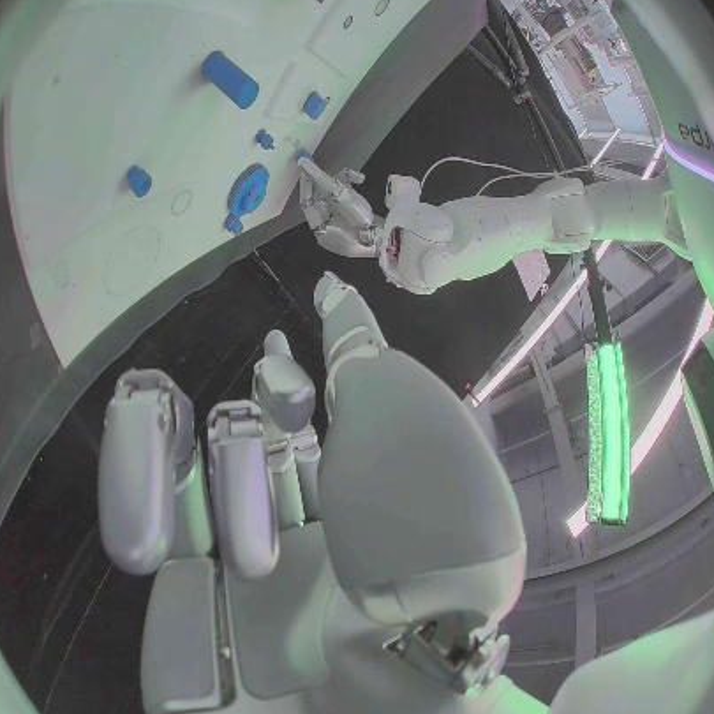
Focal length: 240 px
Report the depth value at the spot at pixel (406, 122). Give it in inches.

About 25.9 in.

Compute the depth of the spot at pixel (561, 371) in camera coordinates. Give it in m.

About 2.363 m.

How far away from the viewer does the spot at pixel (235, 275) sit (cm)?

105.5 cm, roughly.

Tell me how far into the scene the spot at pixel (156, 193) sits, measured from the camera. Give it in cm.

Close to 13.8 cm.

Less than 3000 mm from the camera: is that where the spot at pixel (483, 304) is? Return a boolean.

true

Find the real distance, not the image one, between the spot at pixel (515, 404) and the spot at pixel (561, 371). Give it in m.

About 0.696 m apart.

